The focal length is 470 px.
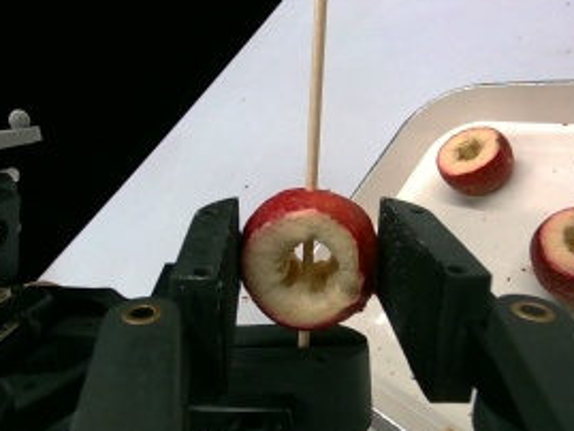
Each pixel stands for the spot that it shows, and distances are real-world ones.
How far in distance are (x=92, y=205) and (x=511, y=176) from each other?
1.097 meters

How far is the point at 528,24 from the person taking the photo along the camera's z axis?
0.256 m

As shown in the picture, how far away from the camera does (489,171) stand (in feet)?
0.608

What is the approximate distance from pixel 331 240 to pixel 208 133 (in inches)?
14.75

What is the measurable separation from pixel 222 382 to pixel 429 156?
192 millimetres

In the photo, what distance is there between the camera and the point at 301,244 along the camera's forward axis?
86mm

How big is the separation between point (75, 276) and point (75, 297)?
1.011ft

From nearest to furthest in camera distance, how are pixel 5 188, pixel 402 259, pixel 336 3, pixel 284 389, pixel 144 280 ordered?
pixel 402 259
pixel 284 389
pixel 5 188
pixel 144 280
pixel 336 3

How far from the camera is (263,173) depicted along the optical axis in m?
0.331

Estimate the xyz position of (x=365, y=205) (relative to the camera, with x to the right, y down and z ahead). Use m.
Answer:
(0.038, -0.005, 0.226)

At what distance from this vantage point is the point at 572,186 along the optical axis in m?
0.177

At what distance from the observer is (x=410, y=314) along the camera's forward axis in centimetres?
8.0

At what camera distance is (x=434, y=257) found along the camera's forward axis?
0.072 metres

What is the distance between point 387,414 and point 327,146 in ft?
0.609

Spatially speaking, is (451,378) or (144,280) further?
(144,280)

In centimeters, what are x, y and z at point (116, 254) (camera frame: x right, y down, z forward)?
(-14.6, 3.4, 39.3)

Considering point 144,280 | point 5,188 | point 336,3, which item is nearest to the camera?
point 5,188

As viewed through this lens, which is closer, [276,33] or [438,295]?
[438,295]

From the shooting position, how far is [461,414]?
151 millimetres

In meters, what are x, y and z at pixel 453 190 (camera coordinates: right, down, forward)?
(0.074, -0.011, 0.210)

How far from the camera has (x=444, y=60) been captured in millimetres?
283

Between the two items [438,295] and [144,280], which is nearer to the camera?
[438,295]

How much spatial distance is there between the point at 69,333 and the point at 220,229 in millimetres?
68
